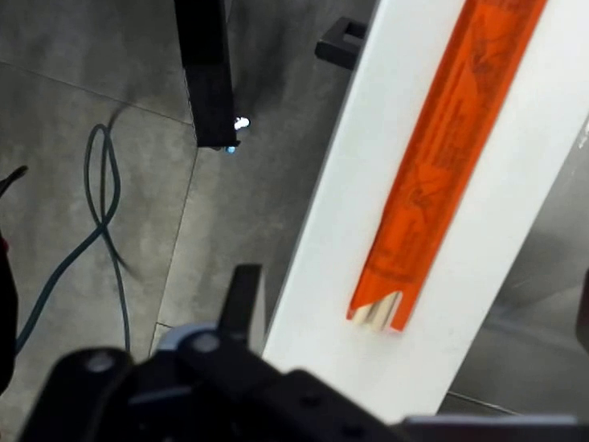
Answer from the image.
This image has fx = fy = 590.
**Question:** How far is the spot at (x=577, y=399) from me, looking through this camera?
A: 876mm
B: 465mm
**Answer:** B

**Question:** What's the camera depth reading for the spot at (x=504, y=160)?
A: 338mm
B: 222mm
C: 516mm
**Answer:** B

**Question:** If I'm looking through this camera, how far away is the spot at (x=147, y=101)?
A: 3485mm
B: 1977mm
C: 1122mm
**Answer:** C

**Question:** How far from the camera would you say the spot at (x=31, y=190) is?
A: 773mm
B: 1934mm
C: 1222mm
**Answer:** C

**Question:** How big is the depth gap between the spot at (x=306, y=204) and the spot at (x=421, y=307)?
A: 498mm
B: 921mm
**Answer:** B

